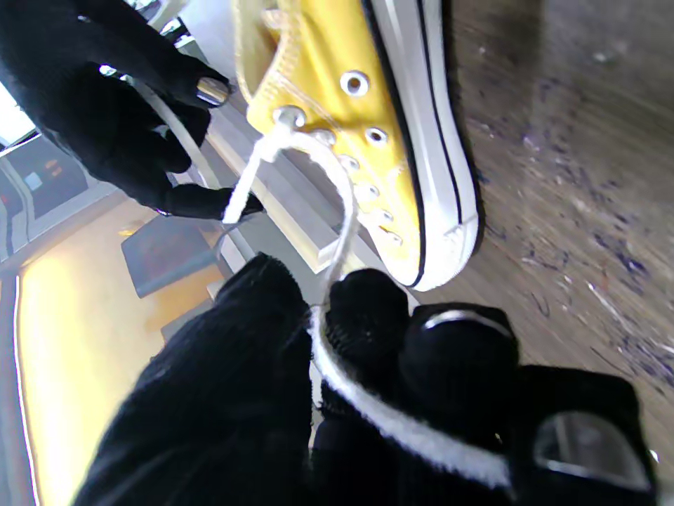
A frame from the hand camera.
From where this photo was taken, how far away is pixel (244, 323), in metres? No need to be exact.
Roughly 0.08m.
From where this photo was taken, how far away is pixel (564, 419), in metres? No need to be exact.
Roughly 0.06m.
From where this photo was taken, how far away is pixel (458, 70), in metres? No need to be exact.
Roughly 0.15m.
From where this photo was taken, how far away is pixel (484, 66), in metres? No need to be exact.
Roughly 0.14m.
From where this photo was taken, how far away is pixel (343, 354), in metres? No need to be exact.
Roughly 0.08m.
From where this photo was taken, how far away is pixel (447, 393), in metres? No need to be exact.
Roughly 0.06m.
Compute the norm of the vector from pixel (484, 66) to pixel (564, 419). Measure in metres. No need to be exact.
Roughly 0.13m.
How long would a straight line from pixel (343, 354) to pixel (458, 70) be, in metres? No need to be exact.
Roughly 0.13m.
